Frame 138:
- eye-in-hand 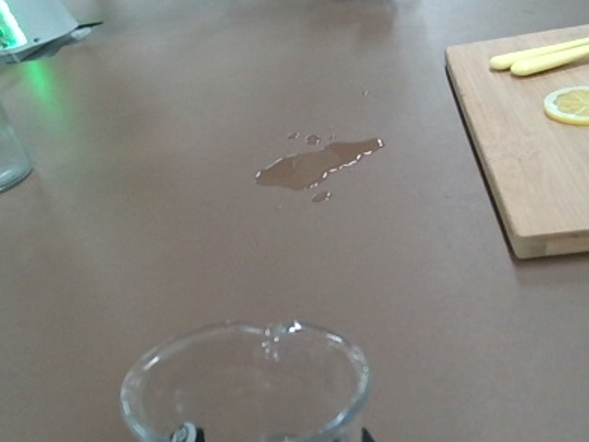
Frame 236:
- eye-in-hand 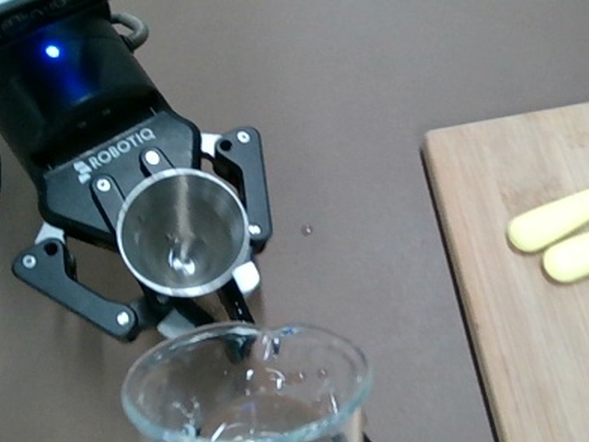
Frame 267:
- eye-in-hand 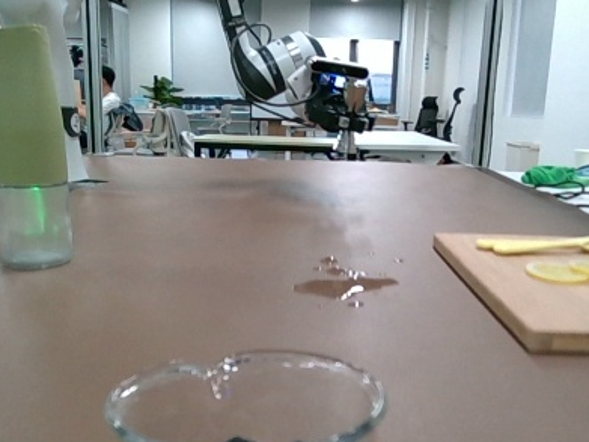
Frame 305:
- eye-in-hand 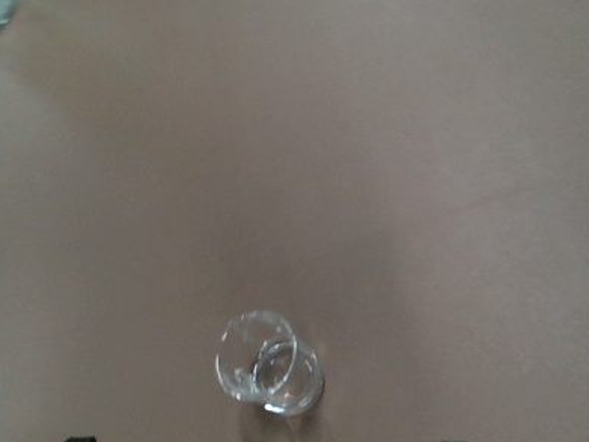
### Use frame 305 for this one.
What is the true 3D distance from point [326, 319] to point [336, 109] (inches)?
Approximately 6.6 in.

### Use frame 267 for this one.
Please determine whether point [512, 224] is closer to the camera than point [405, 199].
Yes

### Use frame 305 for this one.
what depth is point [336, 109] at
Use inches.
Looks like 17.7 in.

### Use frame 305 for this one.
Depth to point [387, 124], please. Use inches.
Looks like 16.8 in.

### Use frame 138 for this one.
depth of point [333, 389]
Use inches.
Somewhere near 7.9 in.

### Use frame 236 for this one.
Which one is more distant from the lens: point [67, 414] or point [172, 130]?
It's point [67, 414].

